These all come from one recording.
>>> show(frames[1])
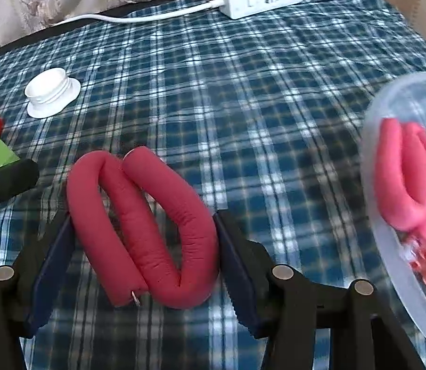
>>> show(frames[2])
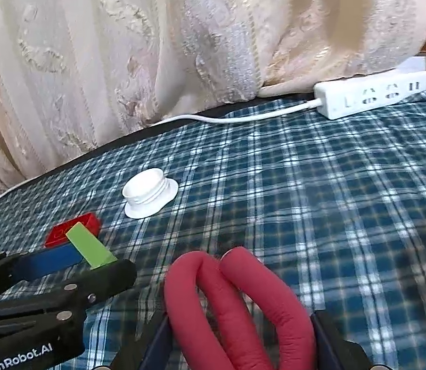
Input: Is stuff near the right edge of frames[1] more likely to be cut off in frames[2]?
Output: Yes
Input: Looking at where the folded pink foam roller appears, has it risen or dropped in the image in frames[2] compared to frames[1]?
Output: Dropped
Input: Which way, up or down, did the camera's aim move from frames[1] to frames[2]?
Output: Up
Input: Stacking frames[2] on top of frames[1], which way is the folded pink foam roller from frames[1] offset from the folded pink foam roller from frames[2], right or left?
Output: Left
